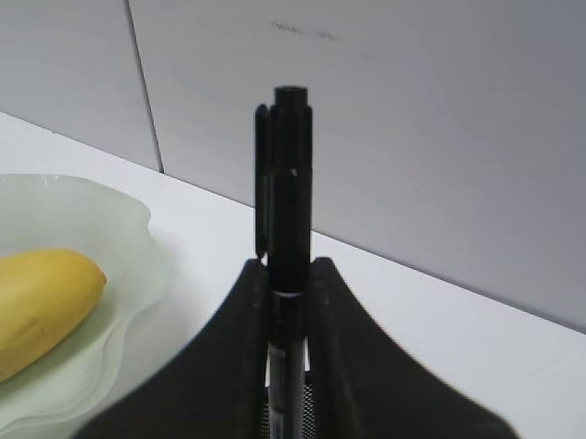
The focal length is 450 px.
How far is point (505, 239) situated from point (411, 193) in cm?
6.4

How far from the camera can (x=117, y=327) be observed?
26.8 centimetres

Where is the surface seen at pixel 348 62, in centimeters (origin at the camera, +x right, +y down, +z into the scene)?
(3.1, -8.0, 25.7)

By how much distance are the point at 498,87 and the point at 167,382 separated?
0.219m

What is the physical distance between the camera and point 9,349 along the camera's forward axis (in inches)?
9.23

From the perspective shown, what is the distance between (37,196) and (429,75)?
270 mm

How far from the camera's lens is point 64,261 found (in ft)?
0.875

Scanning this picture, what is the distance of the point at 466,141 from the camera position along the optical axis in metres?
0.254

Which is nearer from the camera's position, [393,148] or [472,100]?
[472,100]

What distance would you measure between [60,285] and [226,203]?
14.9 centimetres

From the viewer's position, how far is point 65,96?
40.3cm

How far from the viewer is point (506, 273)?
0.298 meters

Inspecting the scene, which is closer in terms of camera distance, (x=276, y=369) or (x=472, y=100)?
(x=276, y=369)

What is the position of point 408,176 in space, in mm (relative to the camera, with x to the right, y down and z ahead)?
(73, -17, 286)

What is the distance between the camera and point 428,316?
296 mm

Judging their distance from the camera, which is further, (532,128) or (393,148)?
(393,148)

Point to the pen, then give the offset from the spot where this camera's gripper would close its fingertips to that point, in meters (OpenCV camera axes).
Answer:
[289,183], offset (0.000, -0.030, -0.019)

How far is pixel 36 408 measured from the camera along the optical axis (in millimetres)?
238
